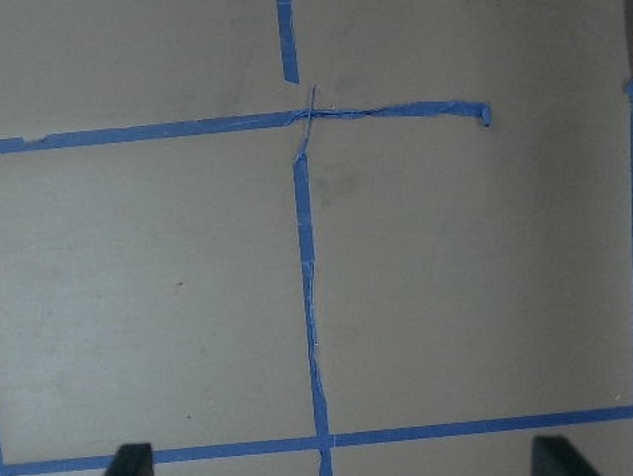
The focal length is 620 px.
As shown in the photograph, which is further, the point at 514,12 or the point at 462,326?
the point at 462,326

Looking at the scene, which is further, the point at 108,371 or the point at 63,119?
the point at 108,371

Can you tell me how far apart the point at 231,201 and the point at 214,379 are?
0.433 ft

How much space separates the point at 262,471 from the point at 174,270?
166mm

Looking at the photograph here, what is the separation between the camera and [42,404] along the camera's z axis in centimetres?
45.1

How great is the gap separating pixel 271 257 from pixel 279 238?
0.015m

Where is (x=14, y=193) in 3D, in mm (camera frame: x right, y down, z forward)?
(-213, -31, 427)

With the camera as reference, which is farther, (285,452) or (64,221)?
(285,452)

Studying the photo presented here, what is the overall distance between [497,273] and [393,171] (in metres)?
0.106

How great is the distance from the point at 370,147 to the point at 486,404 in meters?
0.209

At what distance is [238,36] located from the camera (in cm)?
42.0

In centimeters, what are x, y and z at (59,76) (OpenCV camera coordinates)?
(-17.6, -11.1, 41.8)

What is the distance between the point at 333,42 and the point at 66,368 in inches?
11.88

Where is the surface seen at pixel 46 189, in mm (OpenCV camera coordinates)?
(-190, -34, 428)

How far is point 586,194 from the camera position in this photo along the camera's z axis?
17.65 inches

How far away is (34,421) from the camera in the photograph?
1.484ft

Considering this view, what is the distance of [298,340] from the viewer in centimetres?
45.4

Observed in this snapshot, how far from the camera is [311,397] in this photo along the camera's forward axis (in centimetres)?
46.1

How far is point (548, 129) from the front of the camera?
440 mm

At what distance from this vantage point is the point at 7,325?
0.441 m

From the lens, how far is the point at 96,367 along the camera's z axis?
0.449 m
